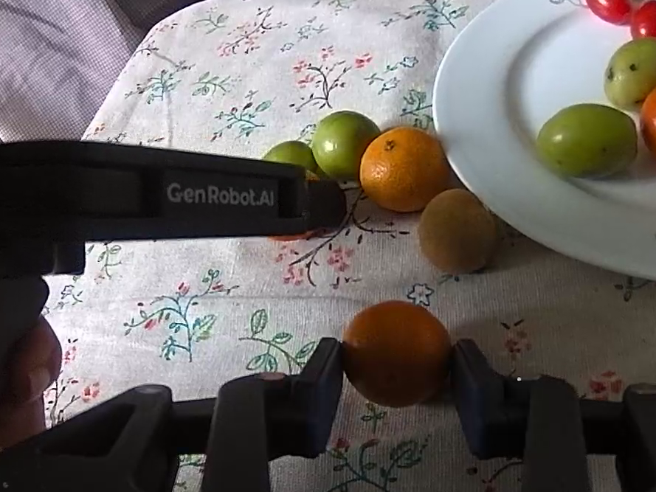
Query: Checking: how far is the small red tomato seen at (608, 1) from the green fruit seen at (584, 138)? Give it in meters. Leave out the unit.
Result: 0.107
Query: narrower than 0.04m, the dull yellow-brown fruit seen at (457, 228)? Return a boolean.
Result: true
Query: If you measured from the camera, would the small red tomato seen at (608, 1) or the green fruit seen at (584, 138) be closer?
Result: green fruit
